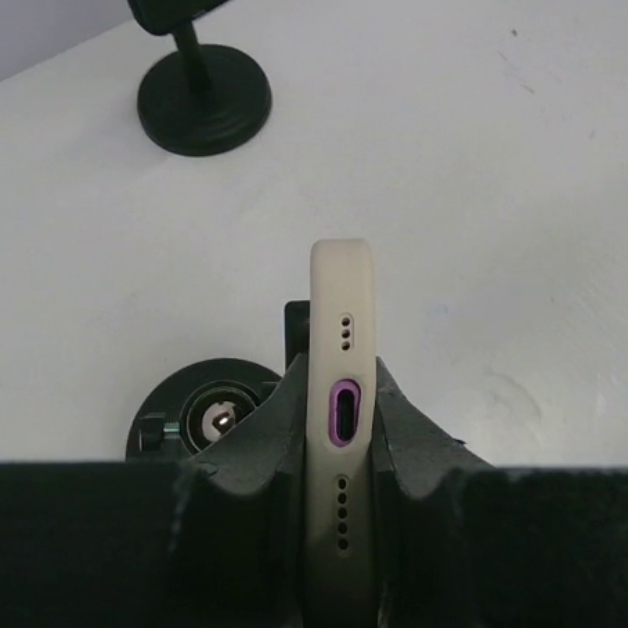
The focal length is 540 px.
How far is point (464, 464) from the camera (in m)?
0.078
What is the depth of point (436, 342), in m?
0.377
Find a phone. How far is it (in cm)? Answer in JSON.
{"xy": [339, 548], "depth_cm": 8.8}
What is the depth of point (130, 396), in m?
0.358
